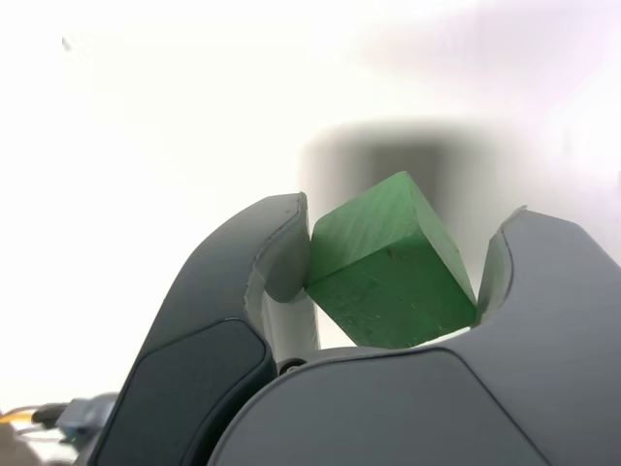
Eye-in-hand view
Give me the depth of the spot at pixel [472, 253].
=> about 261 millimeters
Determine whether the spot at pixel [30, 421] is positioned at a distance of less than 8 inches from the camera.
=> no
